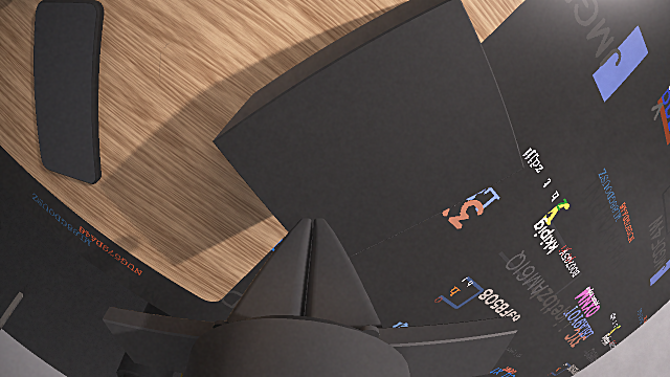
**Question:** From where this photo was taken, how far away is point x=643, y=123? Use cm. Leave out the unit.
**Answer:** 20.3

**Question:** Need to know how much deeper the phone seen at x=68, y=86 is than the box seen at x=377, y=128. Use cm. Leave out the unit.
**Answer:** 5.1

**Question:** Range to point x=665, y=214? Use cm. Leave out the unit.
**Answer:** 25.9

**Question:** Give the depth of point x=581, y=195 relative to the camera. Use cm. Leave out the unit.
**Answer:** 24.1

